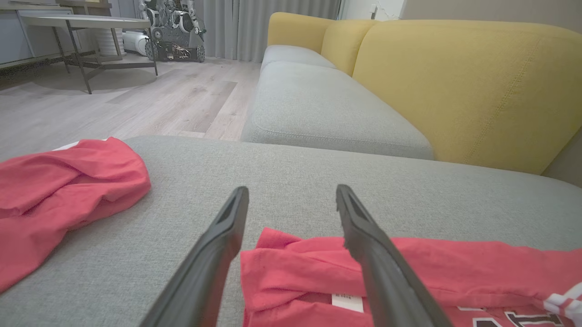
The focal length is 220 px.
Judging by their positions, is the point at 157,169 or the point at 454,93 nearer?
the point at 157,169

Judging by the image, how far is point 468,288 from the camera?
19.8 cm

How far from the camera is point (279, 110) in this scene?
641mm

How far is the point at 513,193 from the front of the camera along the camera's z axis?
374 mm

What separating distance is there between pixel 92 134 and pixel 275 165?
3.925 ft

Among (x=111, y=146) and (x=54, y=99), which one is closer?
(x=111, y=146)

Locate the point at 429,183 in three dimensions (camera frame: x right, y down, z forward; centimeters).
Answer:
(22.7, 1.6, 36.1)

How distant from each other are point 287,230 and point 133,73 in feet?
8.299

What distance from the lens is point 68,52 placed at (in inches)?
74.58

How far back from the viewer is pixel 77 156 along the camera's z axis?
260 mm

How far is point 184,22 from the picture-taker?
106.87 inches

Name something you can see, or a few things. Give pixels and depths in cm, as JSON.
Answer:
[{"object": "table", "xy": [81, 20], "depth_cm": 131.2}, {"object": "pale wooden floor", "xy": [159, 100], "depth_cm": 155.4}]

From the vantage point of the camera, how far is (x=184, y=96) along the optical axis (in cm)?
167.7

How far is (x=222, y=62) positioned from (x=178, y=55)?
55.5 cm

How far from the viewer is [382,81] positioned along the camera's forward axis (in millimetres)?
1068

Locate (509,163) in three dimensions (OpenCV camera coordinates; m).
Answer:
(0.600, -0.026, 0.585)

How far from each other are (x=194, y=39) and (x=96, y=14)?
3.391 feet

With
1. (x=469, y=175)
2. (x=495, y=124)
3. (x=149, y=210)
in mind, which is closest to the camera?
(x=149, y=210)
